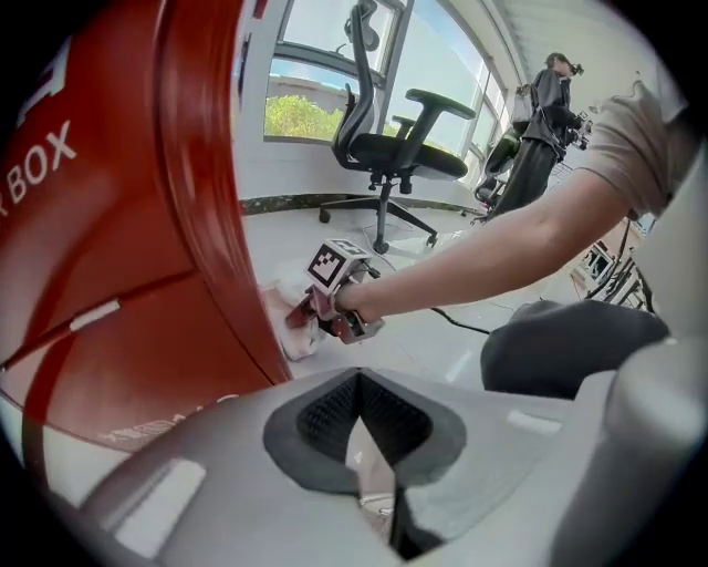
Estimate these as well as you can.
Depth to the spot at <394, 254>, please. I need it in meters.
Around 0.742m.
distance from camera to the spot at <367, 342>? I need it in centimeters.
Roughly 38.5cm.
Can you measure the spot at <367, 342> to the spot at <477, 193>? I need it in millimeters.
It's about 2399mm.
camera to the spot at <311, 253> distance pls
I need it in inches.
Around 25.0in.
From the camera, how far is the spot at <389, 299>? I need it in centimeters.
That's 23.1cm.
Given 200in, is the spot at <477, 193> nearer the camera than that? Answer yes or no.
yes
